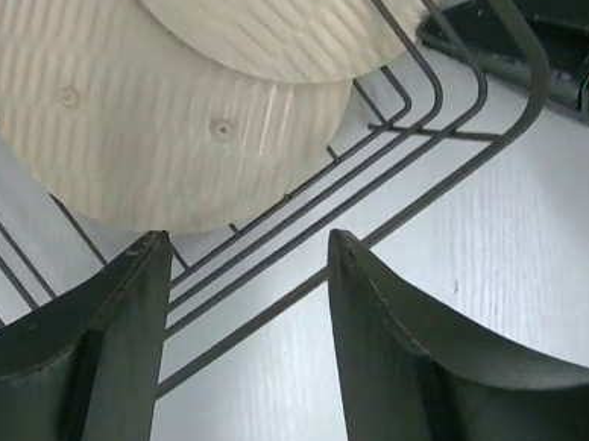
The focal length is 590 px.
Judging by eye, pixel column 275, row 100 is 25.9 centimeters from the camera.
Pixel column 325, row 326 lies at a distance from pixel column 582, row 403 of about 28.1 centimeters.
From the camera, pixel column 316, row 388 is more distant than pixel column 228, row 70 by 7.0 centimeters.
The depth of pixel column 582, row 403 is 4.4 centimeters.
